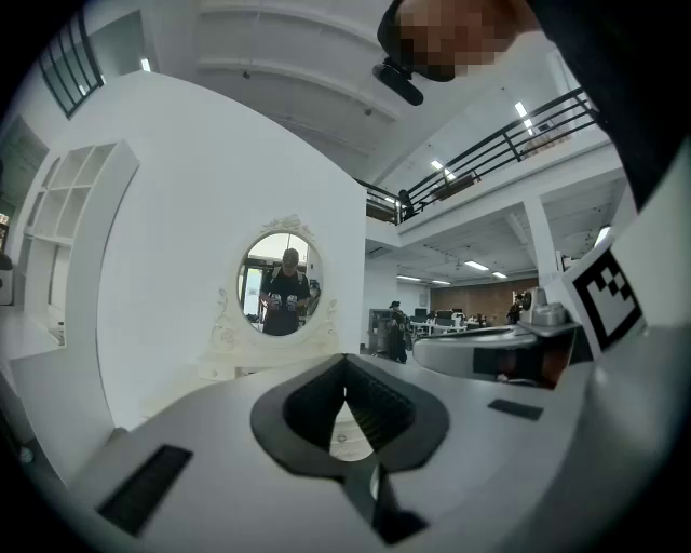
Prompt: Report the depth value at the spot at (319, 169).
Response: 95.6 centimetres.

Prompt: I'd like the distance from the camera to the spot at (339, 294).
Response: 91.1 centimetres.

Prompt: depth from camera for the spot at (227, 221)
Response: 69.1 centimetres.

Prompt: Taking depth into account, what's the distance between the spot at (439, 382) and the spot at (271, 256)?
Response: 84.4 centimetres.

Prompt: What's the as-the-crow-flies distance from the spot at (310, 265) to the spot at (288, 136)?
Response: 93.4 centimetres.

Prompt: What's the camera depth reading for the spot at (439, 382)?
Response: 6.5 centimetres.

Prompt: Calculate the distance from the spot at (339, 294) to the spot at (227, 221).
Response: 70.7 centimetres.

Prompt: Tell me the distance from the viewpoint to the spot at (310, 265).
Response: 86.4 centimetres.

